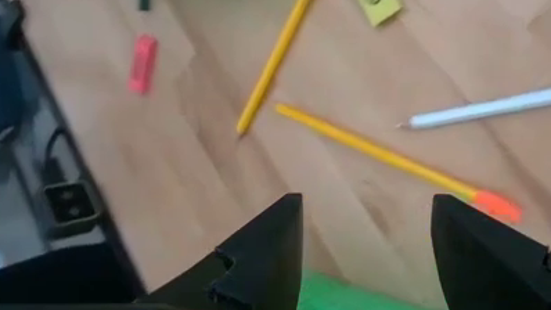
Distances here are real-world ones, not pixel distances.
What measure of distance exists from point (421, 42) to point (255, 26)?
0.13 metres

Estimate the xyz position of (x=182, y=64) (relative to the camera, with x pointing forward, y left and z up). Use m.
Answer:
(0.381, 0.076, 0.075)

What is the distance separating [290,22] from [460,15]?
0.372ft

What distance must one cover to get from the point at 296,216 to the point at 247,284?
30mm

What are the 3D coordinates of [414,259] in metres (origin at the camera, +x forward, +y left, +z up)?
(0.264, -0.084, -0.063)

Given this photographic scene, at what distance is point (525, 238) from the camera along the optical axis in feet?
0.25

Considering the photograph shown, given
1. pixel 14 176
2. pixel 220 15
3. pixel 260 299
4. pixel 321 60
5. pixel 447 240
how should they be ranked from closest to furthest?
pixel 260 299, pixel 447 240, pixel 321 60, pixel 220 15, pixel 14 176

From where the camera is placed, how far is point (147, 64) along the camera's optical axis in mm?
404

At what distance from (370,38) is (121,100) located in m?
0.27

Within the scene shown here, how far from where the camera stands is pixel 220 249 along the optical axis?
77 mm

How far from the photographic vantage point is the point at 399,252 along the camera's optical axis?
269 mm

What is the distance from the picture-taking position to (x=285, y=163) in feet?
1.05

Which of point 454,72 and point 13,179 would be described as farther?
point 13,179

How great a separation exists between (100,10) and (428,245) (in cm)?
37.6

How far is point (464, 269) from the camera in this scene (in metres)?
0.09

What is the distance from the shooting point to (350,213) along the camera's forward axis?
289 millimetres

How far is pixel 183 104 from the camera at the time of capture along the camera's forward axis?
384mm

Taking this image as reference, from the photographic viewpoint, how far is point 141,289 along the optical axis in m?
0.44

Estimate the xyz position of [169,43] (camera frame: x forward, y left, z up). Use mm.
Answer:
(390, 88, 95)

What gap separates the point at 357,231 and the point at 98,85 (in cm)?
30.9

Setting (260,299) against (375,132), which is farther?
(375,132)

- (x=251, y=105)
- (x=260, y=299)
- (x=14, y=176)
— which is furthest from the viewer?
(x=14, y=176)

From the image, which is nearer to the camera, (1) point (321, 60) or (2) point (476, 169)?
(2) point (476, 169)
